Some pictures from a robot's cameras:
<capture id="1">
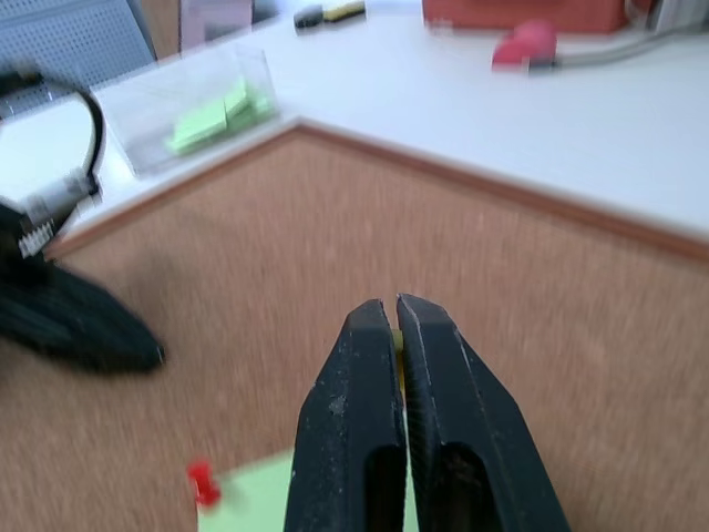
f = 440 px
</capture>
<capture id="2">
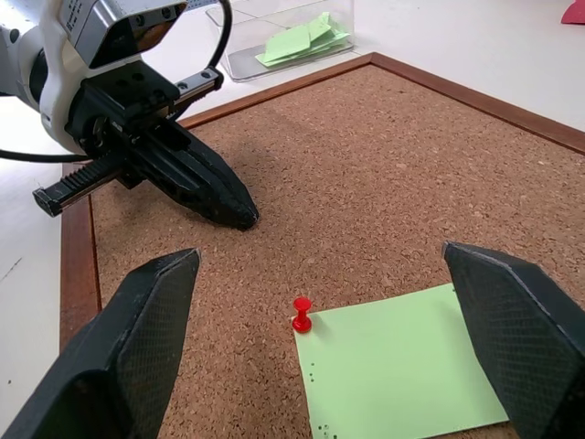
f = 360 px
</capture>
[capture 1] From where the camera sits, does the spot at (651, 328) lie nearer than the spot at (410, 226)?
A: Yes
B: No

A

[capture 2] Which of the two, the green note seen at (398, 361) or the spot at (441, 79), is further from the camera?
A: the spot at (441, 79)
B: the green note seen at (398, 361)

A

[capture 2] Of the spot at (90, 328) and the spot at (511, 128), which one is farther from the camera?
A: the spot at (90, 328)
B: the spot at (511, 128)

B

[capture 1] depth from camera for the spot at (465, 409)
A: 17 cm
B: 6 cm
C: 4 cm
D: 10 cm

B

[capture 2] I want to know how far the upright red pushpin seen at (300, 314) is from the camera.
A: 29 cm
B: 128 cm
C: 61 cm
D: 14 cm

D

